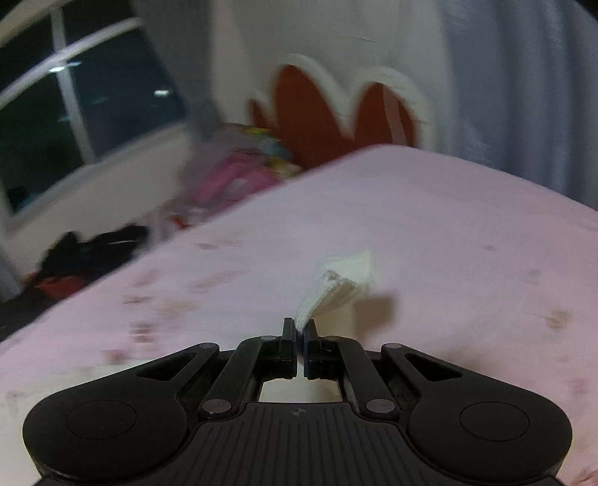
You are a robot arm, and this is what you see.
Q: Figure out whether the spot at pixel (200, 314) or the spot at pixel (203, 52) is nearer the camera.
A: spot at pixel (200, 314)
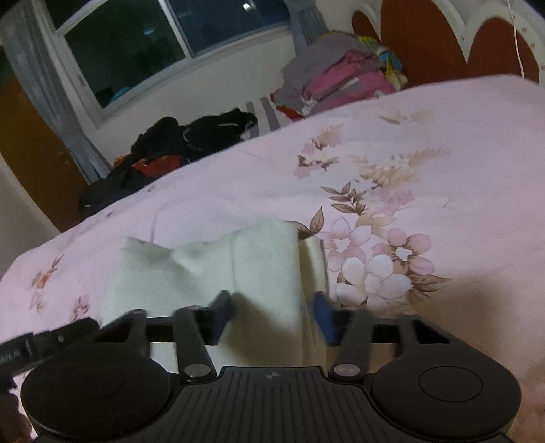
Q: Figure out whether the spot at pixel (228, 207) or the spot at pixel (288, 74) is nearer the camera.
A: spot at pixel (228, 207)
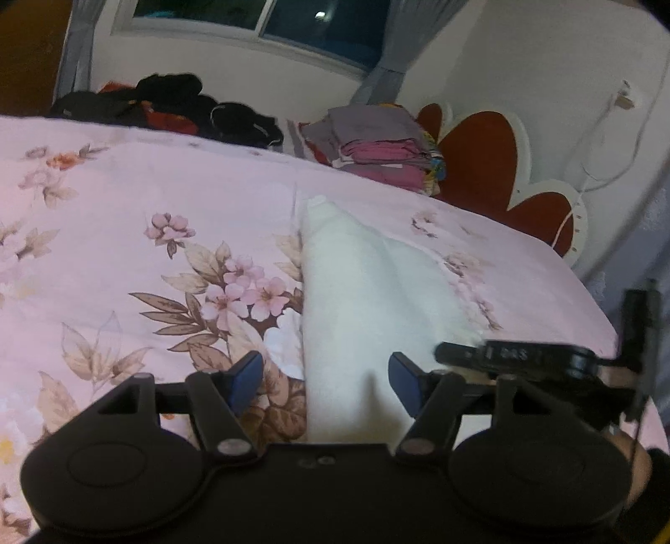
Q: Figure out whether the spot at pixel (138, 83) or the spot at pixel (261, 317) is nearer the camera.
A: spot at pixel (261, 317)
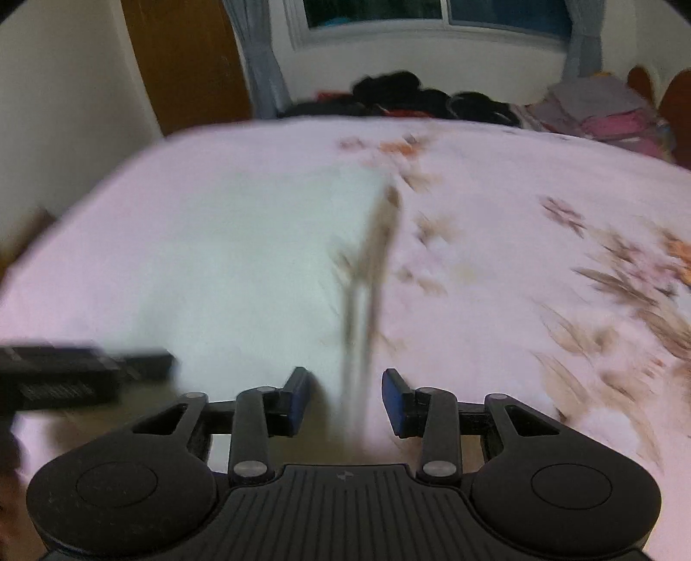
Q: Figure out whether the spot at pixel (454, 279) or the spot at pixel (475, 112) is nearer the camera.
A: spot at pixel (454, 279)
